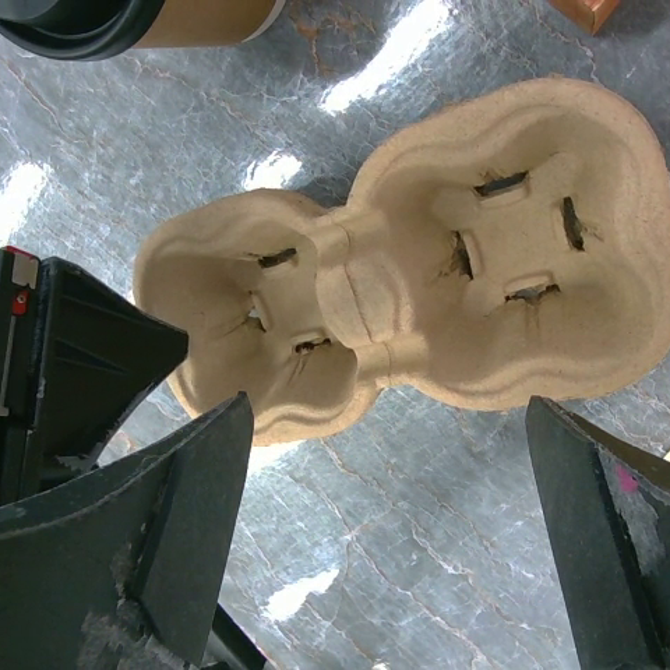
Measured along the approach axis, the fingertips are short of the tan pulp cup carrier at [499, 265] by 8.5 centimeters.
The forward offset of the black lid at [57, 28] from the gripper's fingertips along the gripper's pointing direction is 8.7 centimeters.
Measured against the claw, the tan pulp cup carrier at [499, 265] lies right.
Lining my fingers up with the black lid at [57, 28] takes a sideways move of 9.4 centimeters to the left.
